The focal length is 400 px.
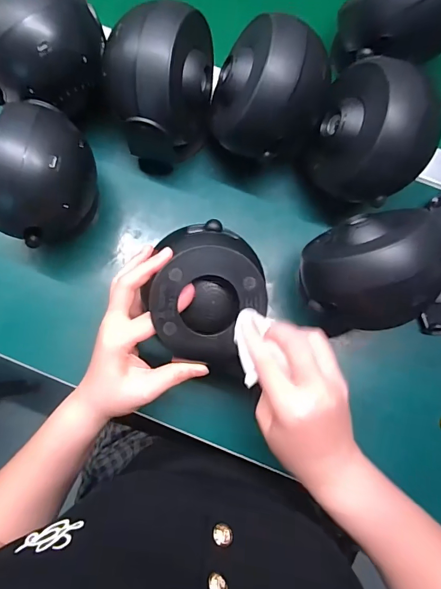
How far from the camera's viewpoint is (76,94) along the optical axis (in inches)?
14.38

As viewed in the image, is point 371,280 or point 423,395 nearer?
point 371,280

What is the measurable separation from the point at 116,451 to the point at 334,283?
1.194ft

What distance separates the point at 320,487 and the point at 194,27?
1.264 ft

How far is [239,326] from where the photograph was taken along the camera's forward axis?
0.317 metres

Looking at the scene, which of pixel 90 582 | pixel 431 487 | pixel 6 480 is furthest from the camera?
pixel 431 487

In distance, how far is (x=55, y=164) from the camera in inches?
12.53

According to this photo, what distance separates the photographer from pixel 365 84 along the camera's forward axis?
1.165 ft

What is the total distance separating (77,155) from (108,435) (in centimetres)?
38.4

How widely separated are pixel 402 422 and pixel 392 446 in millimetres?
27

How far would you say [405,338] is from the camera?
0.438 meters

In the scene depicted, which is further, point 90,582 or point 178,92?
point 178,92

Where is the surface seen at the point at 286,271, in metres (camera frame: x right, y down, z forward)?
(0.068, -0.024, 0.441)

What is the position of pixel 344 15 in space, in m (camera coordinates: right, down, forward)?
(0.115, -0.264, 0.409)

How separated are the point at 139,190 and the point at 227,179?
0.319ft

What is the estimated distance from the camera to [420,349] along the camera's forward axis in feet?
1.438

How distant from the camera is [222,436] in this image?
42.3 cm

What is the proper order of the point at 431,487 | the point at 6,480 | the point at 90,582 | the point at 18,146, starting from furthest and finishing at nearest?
the point at 431,487 → the point at 6,480 → the point at 18,146 → the point at 90,582

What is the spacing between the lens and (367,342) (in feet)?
1.424

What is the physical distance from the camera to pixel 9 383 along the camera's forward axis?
0.878 metres

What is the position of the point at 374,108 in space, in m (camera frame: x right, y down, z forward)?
(0.121, -0.148, 0.345)

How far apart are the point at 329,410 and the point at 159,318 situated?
139 millimetres

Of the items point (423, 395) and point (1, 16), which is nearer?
point (1, 16)
